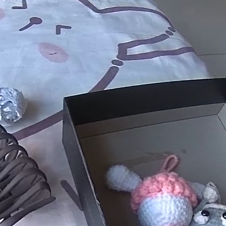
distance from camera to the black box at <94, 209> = 206 millimetres
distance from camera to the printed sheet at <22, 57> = 367 millimetres
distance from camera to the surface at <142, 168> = 291 millimetres
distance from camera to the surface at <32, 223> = 242 millimetres
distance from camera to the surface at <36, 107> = 319 millimetres
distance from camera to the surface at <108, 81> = 358 millimetres
